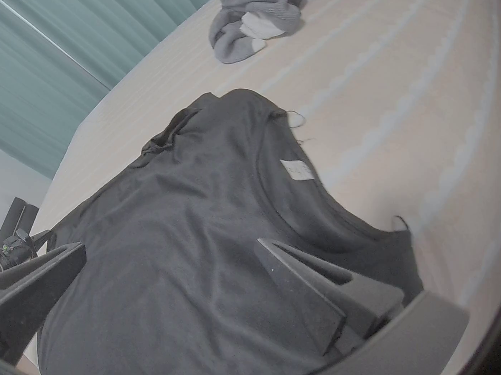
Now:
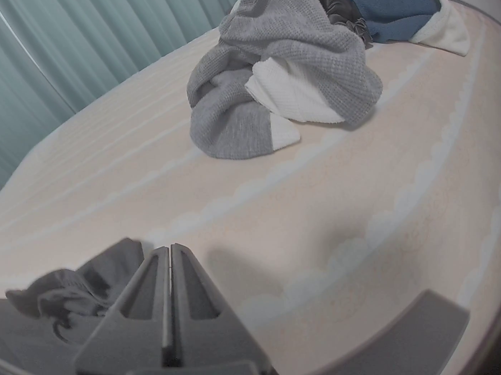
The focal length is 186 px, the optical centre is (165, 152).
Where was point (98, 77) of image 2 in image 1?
[123, 54]
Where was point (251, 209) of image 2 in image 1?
[247, 73]
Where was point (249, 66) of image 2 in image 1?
[240, 18]
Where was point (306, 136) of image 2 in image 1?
[269, 44]
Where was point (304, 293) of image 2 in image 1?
[269, 85]
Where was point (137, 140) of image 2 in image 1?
[184, 74]
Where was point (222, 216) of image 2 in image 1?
[236, 79]
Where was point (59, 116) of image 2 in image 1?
[96, 94]
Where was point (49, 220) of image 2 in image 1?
[137, 132]
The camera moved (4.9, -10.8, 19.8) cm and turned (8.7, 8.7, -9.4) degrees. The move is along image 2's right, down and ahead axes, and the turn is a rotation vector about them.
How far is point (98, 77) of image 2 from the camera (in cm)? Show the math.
In image 1: (123, 54)
Lens distortion: too large to triangulate
Estimated depth ~ 125.2 cm
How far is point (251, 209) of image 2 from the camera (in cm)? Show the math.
In image 1: (247, 73)
Lens distortion: too large to triangulate
Estimated depth ~ 12.1 cm
